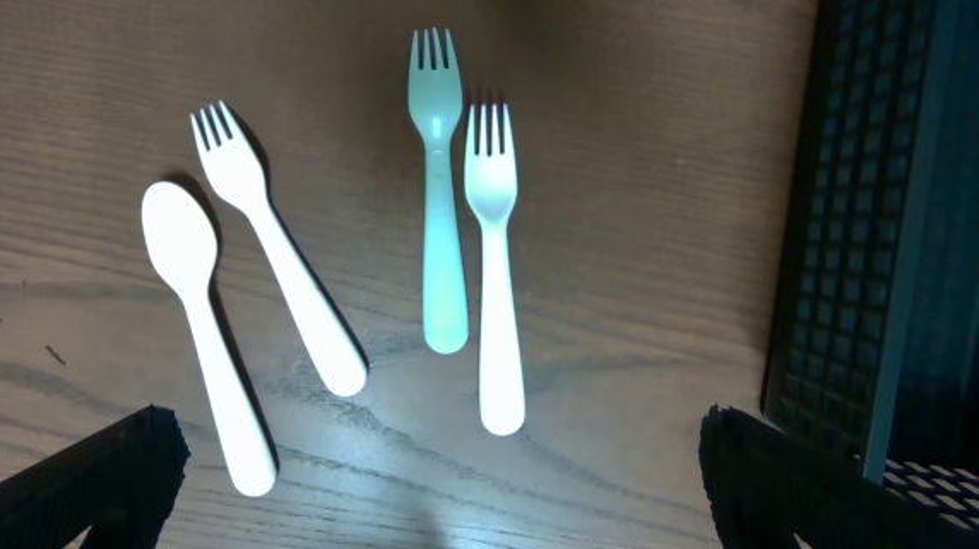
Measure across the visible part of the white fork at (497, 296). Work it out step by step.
Real size ≈ 15.9 cm
Endpoints: (486, 115), (507, 434)
Apparent size = √((507 - 486)² + (434 - 115)²) = 320 px
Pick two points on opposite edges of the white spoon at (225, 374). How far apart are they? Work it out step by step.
Real size ≈ 16.2 cm
Endpoints: (161, 181), (265, 493)
Apparent size = √((265 - 161)² + (493 - 181)²) = 329 px
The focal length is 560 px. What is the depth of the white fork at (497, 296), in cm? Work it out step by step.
Depth = focal length · real size / apparent size = 560 · 15.9 / 320 = 27.8 cm
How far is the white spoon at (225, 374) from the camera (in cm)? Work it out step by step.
Depth = focal length · real size / apparent size = 560 · 16.2 / 329 = 27.6 cm
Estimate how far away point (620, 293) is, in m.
0.280
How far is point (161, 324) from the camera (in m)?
0.278
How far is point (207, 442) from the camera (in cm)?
27.9
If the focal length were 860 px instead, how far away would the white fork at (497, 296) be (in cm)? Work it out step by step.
Depth = focal length · real size / apparent size = 860 · 15.9 / 320 = 42.7 cm
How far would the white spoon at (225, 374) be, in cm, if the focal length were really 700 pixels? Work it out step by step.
Depth = focal length · real size / apparent size = 700 · 16.2 / 329 = 34.5 cm
